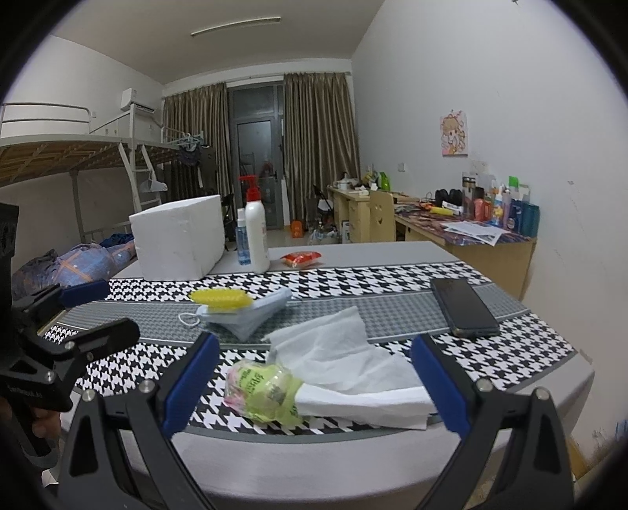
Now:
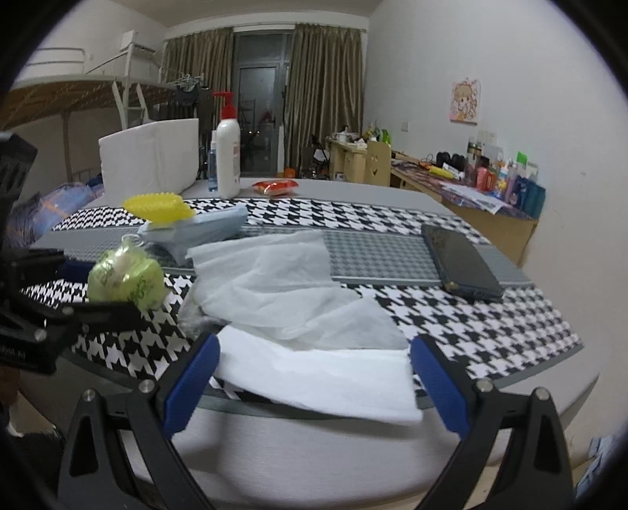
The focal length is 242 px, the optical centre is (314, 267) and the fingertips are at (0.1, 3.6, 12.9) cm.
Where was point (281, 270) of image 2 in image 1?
[335, 344]
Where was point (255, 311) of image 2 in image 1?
[322, 374]
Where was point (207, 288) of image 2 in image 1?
[284, 362]
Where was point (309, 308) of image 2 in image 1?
[357, 367]
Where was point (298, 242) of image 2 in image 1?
[341, 319]
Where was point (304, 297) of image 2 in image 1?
[353, 360]
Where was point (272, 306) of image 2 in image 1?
[333, 370]
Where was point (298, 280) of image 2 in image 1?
[347, 349]
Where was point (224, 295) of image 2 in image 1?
[300, 366]
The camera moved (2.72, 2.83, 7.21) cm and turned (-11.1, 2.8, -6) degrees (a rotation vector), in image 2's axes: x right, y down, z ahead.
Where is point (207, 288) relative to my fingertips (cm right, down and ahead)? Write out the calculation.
In image 1: (284, 362)
Lens distortion: too large to triangulate
Depth by eye ≈ 14.1 cm
Right of the camera ≈ -6.8 cm
Down from the camera ≈ 1.3 cm
Offset = (right, down, depth) − fingertips = (-6.8, 1.3, 14.1) − (0.1, 3.6, 12.9) = (-6.9, -2.3, 1.2) cm
Between the fingers? no
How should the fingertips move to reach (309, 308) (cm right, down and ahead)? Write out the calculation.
In image 1: (357, 367)
Lens distortion: too large to triangulate
Depth by eye ≈ 14.6 cm
Right of the camera = (x − centre x) × depth ÷ focal length = (309 − 314) × 14.6 ÷ 242 = -0.3 cm
Down from the camera = (y − centre y) × depth ÷ focal length = (308 − 267) × 14.6 ÷ 242 = 2.5 cm
Offset = (right, down, depth) − fingertips = (-0.3, 2.5, 14.6) − (0.1, 3.6, 12.9) = (-0.4, -1.1, 1.7) cm
Between the fingers? no
